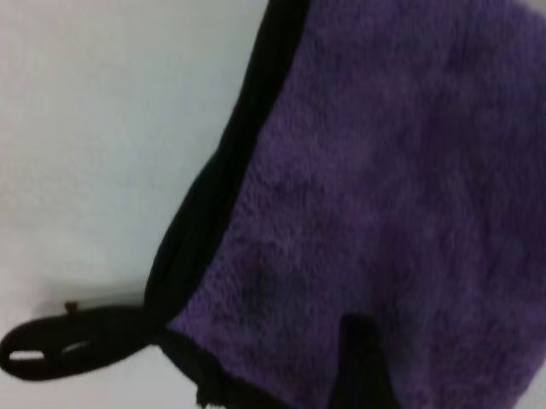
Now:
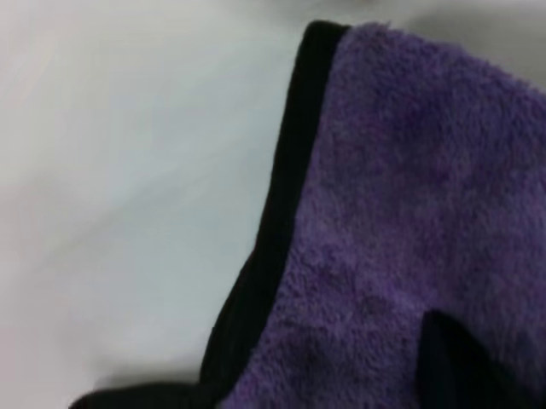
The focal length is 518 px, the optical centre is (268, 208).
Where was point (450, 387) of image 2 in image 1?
on the gripper
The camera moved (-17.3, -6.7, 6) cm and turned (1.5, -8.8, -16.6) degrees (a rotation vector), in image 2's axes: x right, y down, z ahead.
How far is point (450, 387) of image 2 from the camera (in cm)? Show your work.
In image 1: it moves with the camera, so can't triangulate
Estimated depth ≈ 9.4 cm
